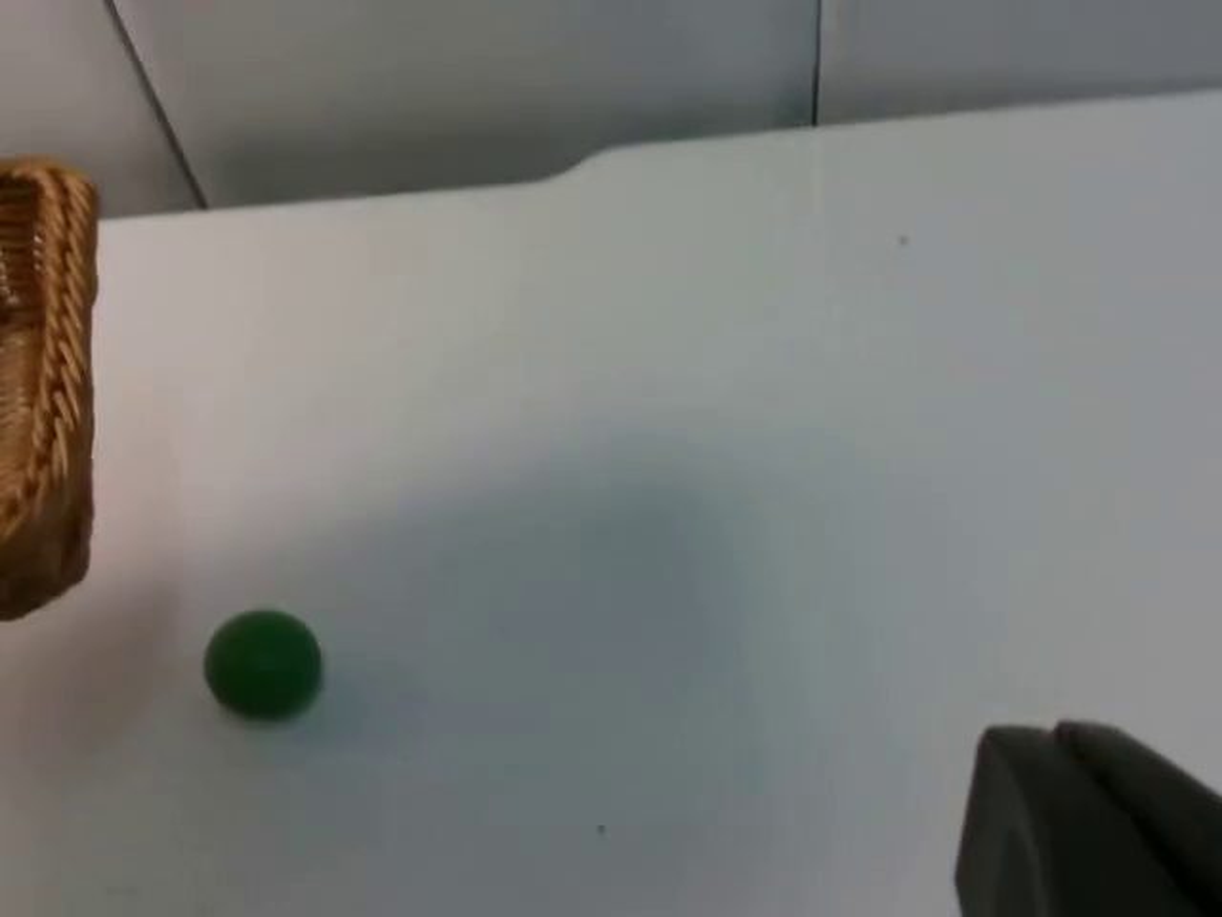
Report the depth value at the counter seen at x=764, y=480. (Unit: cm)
53 centimetres.
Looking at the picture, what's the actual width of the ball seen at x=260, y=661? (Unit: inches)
2 inches.
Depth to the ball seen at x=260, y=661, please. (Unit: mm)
450 millimetres.
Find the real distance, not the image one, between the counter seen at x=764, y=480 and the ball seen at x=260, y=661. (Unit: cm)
23 centimetres.
